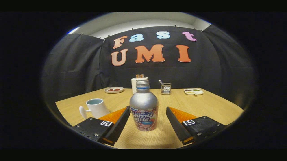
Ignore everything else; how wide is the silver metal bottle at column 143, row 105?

7.0 cm wide.

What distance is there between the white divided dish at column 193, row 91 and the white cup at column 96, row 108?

They're about 74.0 cm apart.

